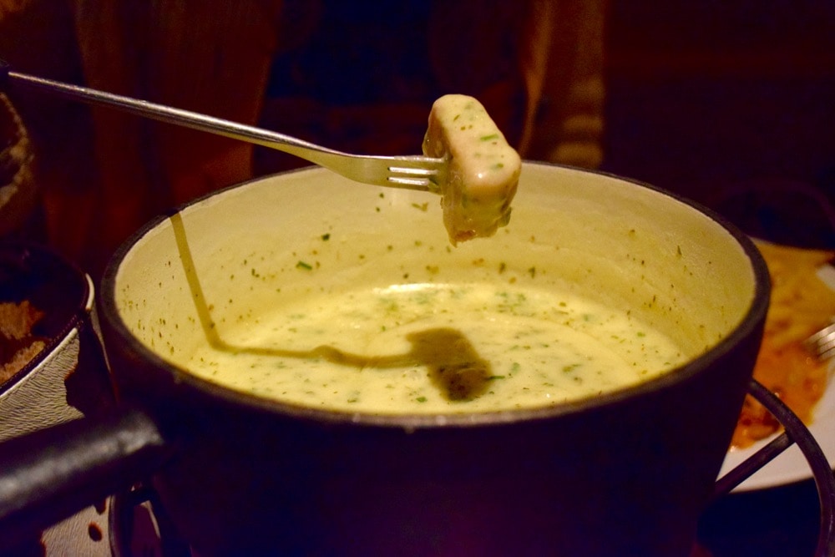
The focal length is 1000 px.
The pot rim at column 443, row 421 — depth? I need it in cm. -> 30.7
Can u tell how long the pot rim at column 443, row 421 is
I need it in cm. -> 20.0
